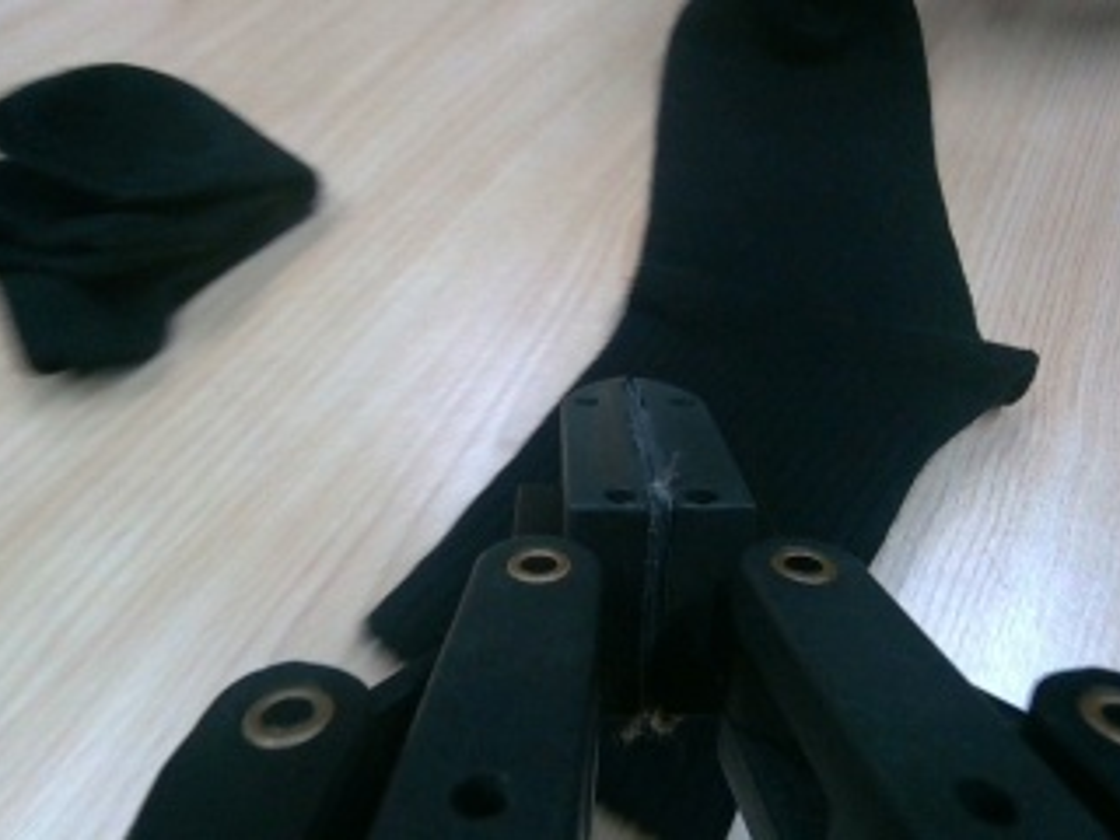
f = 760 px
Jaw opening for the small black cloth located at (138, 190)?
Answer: 2.9 in
